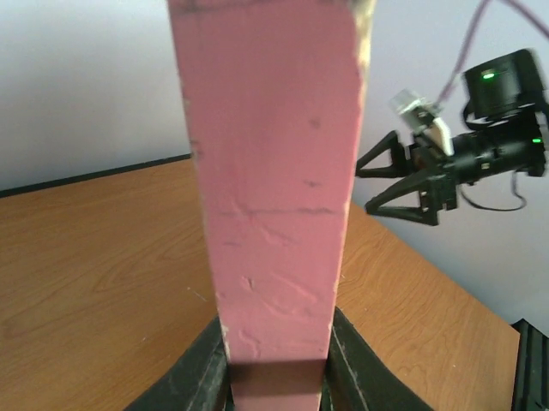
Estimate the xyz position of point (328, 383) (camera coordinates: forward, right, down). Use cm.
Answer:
(7.8, 1.3, 4.1)

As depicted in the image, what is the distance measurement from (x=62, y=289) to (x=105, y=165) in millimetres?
268

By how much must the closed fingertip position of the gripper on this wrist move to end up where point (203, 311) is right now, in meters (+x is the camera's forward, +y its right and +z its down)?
(0.350, -0.091, 0.104)

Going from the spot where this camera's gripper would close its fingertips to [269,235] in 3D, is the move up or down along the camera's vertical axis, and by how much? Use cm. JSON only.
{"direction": "up", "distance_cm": 3.0}

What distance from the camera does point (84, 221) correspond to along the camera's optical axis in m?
0.48

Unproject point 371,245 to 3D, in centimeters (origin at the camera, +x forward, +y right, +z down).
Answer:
(71.3, 21.3, 8.2)

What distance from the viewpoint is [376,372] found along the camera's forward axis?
2.31 inches

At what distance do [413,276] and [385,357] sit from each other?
0.24m

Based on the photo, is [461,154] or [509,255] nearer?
[461,154]

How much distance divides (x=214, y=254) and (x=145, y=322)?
390 mm

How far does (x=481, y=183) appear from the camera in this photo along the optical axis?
2.250 ft

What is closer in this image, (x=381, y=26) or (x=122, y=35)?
(x=122, y=35)

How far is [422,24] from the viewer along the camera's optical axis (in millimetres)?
677

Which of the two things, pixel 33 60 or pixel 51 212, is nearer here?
pixel 33 60

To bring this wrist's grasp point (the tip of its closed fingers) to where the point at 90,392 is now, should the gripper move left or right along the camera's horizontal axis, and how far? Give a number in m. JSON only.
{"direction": "left", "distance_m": 0.181}

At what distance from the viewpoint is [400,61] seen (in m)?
0.72

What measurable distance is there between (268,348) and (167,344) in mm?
362

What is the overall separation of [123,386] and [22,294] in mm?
160

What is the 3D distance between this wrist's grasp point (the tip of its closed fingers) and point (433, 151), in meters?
0.34

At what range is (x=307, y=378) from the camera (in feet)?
0.27

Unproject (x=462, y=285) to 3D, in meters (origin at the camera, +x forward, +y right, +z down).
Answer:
(0.762, 0.438, 0.181)

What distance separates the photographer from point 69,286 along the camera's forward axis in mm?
403

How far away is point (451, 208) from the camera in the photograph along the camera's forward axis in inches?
14.45

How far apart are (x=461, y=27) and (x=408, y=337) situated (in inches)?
23.01

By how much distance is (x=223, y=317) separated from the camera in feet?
0.24

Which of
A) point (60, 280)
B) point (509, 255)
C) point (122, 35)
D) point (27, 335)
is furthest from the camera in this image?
point (509, 255)

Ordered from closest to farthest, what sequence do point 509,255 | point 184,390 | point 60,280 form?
1. point 184,390
2. point 60,280
3. point 509,255
